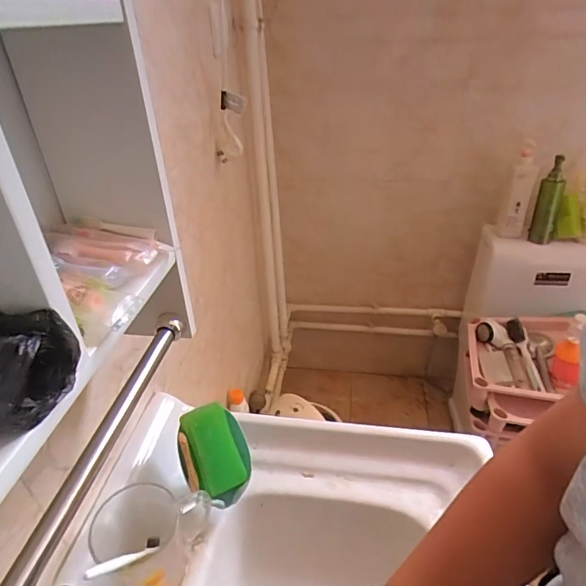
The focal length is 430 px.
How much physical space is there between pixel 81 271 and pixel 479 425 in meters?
1.017

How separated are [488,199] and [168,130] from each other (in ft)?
3.567

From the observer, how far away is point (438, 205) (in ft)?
4.883

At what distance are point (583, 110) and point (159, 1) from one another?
1127 mm

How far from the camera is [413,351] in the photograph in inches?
67.90

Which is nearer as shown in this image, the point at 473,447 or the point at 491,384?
the point at 473,447

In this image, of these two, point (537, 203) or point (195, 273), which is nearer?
point (195, 273)

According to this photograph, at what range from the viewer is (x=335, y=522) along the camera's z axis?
0.556 metres

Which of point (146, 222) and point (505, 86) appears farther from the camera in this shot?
point (505, 86)

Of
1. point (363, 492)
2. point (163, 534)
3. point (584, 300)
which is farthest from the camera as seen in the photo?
point (584, 300)

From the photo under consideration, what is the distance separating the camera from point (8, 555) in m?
0.358

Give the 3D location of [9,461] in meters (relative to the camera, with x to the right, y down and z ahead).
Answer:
(-0.145, 0.086, 0.219)

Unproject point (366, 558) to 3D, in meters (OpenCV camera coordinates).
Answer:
(0.091, 0.330, 0.542)

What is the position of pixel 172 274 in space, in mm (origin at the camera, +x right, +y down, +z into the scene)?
(-118, -18, 417)

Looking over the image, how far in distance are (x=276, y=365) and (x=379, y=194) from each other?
0.679 meters

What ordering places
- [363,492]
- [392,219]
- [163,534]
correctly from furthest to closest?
[392,219] → [363,492] → [163,534]

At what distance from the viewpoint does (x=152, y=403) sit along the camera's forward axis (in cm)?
60.8

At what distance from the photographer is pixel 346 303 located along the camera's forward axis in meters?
1.671

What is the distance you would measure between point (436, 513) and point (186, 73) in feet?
2.406

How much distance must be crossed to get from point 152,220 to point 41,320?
0.171 meters

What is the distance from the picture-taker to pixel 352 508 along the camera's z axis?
555mm

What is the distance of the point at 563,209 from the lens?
3.851 feet

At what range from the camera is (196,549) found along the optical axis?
51.3cm
